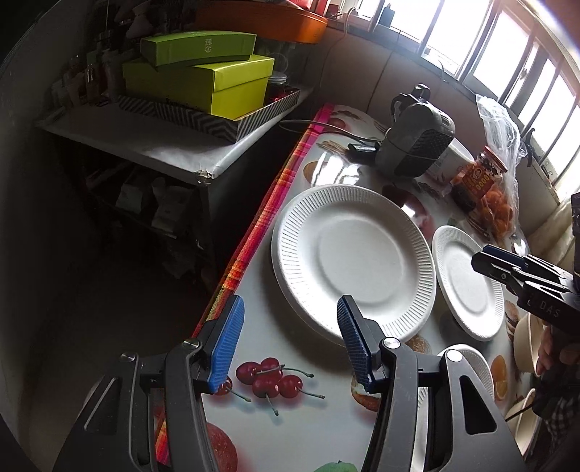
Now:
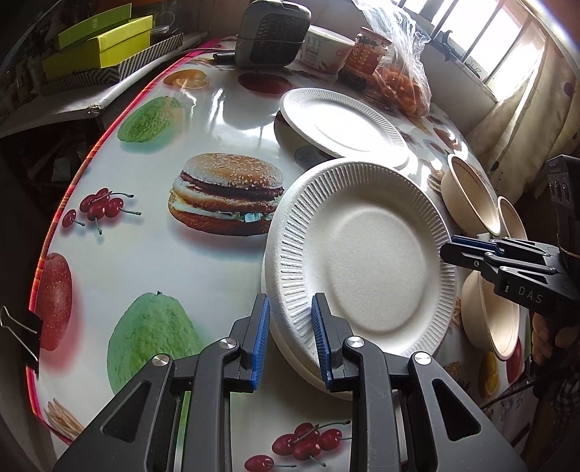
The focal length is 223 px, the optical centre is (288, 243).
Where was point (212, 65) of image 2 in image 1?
[351, 162]
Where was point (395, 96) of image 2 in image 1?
[493, 220]
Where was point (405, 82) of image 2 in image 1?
[503, 205]
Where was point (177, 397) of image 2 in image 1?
on the gripper
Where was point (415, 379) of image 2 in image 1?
on the gripper
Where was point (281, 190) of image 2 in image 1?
hidden
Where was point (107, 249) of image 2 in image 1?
[287, 430]
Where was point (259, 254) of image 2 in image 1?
hidden
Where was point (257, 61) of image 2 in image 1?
[398, 174]
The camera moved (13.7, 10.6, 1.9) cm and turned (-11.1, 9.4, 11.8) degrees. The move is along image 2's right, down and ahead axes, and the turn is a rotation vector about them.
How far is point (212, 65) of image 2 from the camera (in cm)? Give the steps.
Same point in image 1: (351, 162)
Lens distortion: too large to triangulate
Depth by eye: about 26.7 cm
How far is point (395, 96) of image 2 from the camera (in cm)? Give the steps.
Same point in image 1: (493, 220)
Lens distortion: too large to triangulate
Depth by eye: about 35.2 cm
